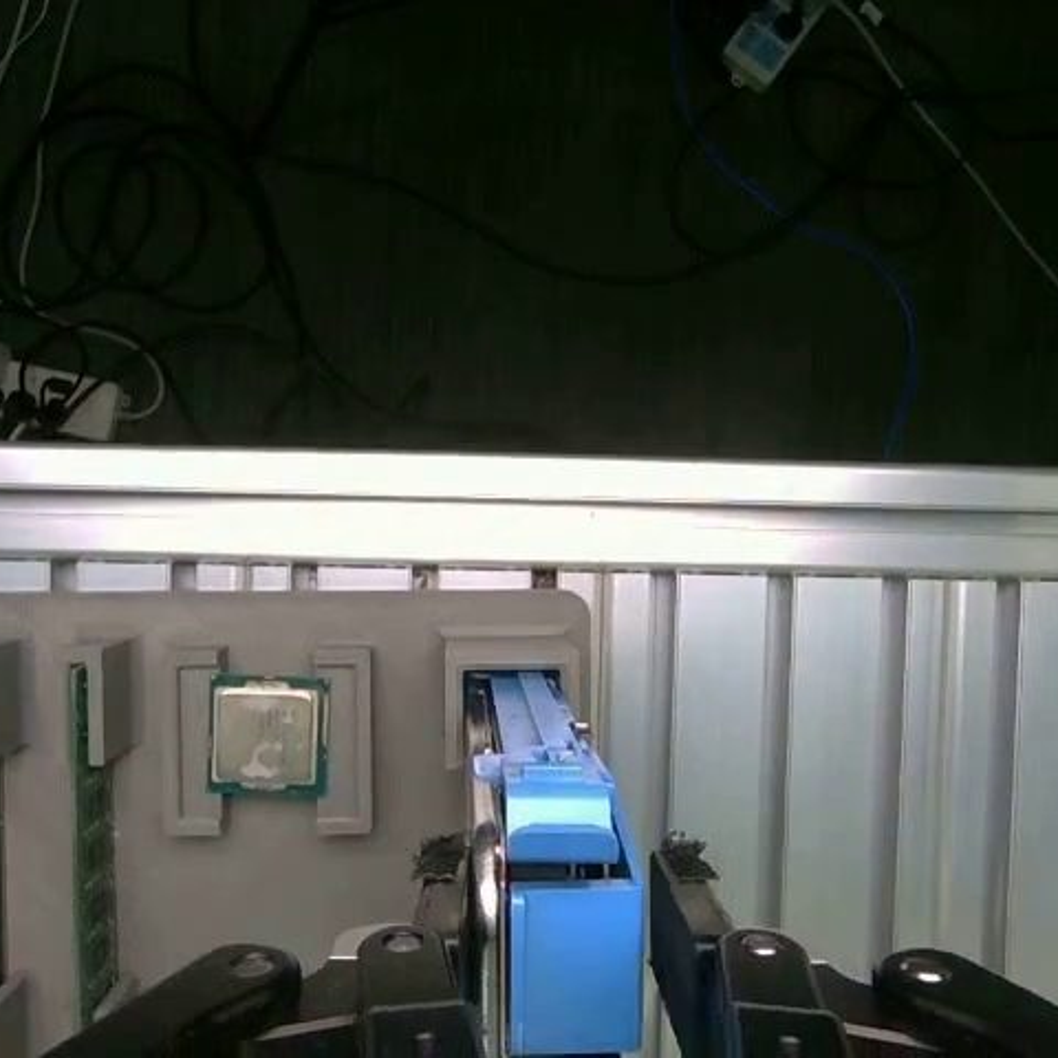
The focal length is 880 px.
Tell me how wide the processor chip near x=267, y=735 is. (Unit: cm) That'd be about 3.5cm.
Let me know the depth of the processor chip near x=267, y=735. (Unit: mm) Roughly 267mm from the viewpoint.
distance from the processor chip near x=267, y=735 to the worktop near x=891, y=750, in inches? My estimate is 8.1in.
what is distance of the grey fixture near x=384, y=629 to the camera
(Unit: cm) 27.9cm, roughly.
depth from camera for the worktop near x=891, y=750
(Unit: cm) Depth: 29.3cm.
